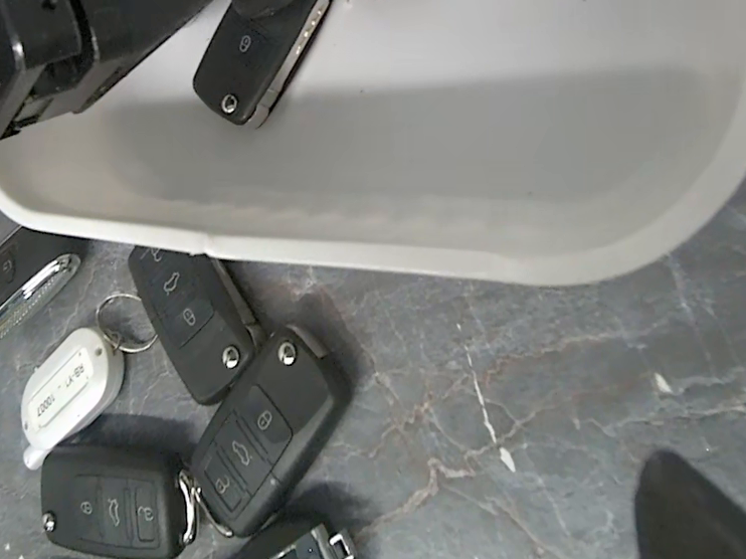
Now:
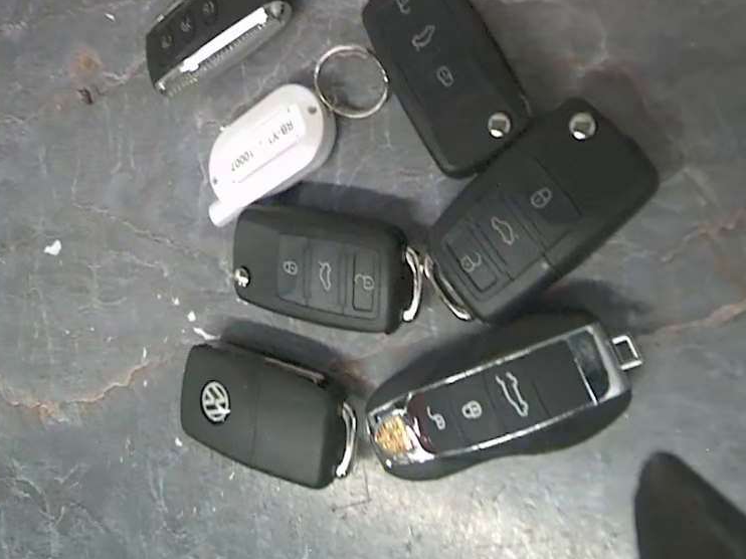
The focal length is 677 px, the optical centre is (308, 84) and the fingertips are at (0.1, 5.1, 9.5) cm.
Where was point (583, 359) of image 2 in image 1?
out of view
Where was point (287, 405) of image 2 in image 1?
out of view
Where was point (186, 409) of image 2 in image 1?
out of view
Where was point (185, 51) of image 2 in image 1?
out of view
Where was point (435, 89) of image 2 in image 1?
[183, 329]
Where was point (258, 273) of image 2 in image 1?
[62, 517]
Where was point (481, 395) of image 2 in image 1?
out of view
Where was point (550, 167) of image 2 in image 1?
[268, 392]
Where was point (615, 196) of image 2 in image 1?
[313, 414]
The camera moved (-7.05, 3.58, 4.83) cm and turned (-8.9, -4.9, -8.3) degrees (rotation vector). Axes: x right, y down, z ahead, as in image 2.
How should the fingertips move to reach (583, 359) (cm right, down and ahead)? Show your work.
Match in image 1: out of view, so can't triangulate
Depth ~ 17.5 cm
Right of the camera ~ 7.1 cm
Down from the camera ~ 6.7 cm
Offset = (right, down, depth) - fingertips = (7.1, 6.7, 17.5) - (0.1, 5.1, 9.5) = (7.0, 1.6, 8.0) cm
Would the fingertips close on that exact spot? no
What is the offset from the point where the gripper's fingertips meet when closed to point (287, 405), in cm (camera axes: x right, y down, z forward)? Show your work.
Match in image 1: out of view, so can't triangulate
Depth ~ 22.1 cm
Right of the camera ~ -0.7 cm
Down from the camera ~ 9.8 cm
Offset = (right, down, depth) - fingertips = (-0.7, 9.8, 22.1) - (0.1, 5.1, 9.5) = (-0.8, 4.7, 12.6) cm
Would the fingertips close on that exact spot? no
